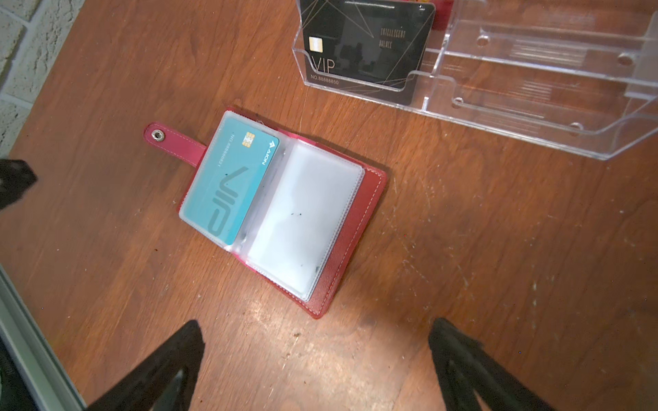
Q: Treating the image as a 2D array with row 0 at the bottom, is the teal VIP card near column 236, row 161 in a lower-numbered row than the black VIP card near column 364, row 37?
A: yes
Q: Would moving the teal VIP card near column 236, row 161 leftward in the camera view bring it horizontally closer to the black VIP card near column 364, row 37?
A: no
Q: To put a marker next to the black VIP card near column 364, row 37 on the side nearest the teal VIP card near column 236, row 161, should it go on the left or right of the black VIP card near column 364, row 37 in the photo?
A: left
